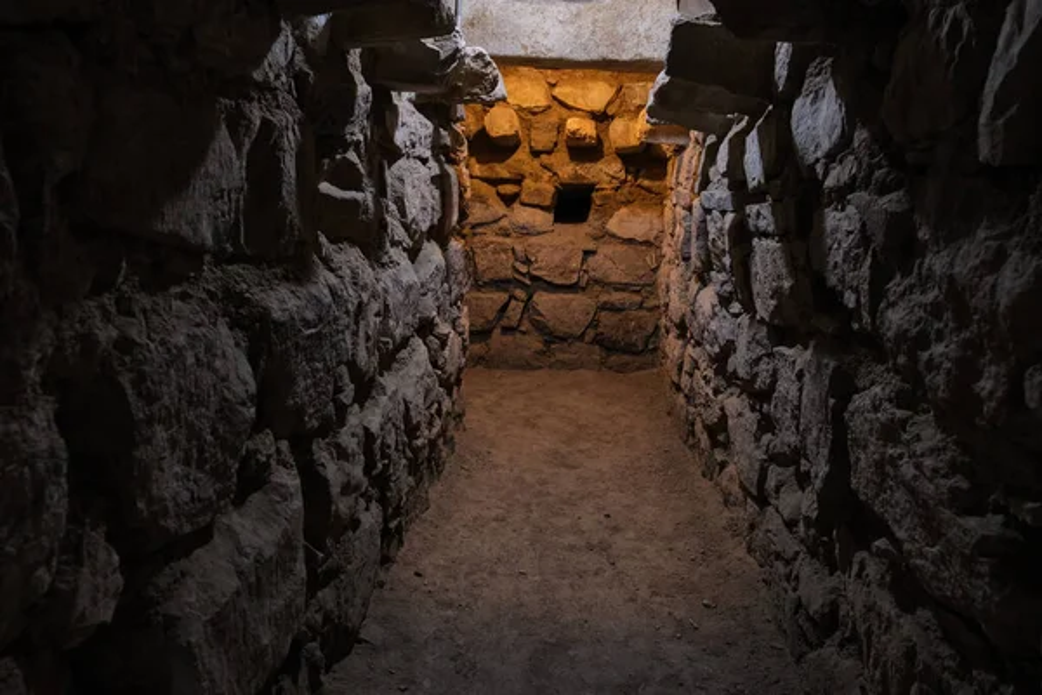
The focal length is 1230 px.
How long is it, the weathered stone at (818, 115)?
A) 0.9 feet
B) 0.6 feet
A

